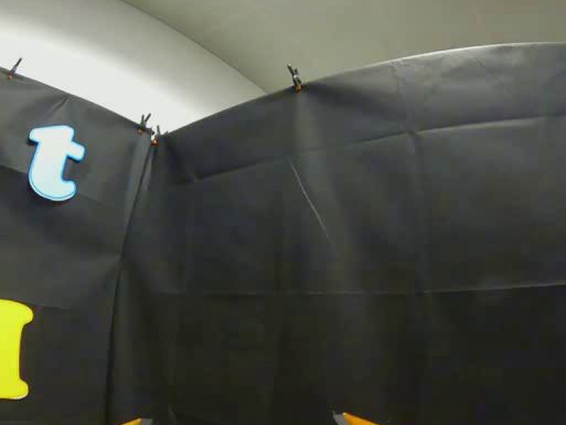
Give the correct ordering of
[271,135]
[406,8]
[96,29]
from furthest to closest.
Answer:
[406,8]
[96,29]
[271,135]

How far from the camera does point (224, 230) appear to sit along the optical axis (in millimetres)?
900

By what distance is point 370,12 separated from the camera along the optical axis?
1676 millimetres

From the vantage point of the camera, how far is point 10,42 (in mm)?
858

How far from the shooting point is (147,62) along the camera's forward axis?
145.8 centimetres

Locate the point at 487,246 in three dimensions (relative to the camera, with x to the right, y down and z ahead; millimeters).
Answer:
(390, 59, 596)

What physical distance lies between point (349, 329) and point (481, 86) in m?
0.71

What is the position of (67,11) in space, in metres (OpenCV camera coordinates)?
(-0.884, -1.064, 1.125)

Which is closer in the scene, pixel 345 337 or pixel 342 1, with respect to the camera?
pixel 345 337

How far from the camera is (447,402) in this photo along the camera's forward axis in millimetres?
505

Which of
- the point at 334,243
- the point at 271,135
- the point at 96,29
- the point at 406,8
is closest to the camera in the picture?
the point at 334,243

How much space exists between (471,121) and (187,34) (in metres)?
1.80

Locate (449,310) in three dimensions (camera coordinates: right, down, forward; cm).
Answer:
(31.2, 19.2, 58.2)

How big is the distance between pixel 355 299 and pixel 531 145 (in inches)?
21.40

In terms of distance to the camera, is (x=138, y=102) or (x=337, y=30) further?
(x=337, y=30)

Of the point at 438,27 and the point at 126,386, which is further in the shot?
the point at 438,27

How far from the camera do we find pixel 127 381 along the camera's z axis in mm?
840

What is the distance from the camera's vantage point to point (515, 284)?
0.54 meters

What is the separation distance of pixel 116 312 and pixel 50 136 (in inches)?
25.84

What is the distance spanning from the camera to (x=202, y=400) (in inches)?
28.42

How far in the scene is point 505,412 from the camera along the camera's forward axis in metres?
0.45

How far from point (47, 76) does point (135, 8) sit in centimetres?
95.6

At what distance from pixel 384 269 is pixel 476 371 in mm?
286
